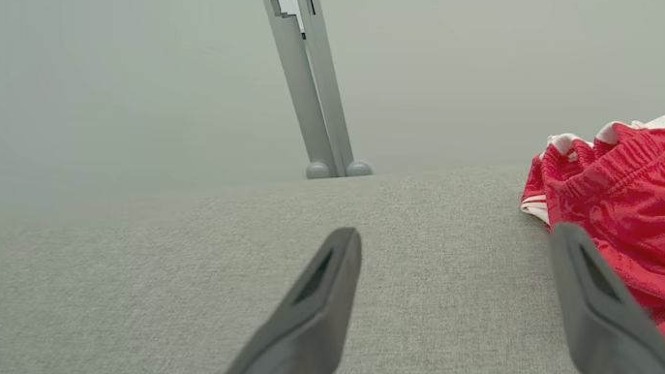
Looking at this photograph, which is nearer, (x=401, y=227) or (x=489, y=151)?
(x=401, y=227)

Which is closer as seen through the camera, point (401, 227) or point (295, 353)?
point (295, 353)

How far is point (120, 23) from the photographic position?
776mm

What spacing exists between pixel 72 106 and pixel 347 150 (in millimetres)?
447

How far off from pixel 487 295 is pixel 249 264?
168mm

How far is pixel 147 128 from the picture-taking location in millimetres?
853

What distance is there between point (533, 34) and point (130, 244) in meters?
0.543

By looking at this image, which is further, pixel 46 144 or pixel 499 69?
pixel 46 144

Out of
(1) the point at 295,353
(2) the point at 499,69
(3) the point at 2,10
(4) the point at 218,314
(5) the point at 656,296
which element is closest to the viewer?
(1) the point at 295,353

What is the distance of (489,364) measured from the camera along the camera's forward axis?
226mm

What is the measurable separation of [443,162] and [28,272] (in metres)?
0.540

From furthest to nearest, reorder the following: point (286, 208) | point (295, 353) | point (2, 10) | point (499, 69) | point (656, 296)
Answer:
point (2, 10) → point (499, 69) → point (286, 208) → point (656, 296) → point (295, 353)

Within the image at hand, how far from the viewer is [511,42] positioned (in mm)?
634

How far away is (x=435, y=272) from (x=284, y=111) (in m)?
0.539

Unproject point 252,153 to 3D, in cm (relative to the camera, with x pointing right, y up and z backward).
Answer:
(-12.7, 5.4, -83.6)

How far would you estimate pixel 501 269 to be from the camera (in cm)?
28.3

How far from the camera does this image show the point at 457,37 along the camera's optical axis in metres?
0.650

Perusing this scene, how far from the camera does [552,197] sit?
0.873 feet

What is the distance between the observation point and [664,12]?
1.859 feet

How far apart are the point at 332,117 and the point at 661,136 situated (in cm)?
56.2

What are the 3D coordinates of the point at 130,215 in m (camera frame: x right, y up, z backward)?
(-0.176, -0.026, -0.471)

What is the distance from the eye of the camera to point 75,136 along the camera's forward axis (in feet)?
2.925

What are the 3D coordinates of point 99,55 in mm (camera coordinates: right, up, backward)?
(-345, 197, -809)
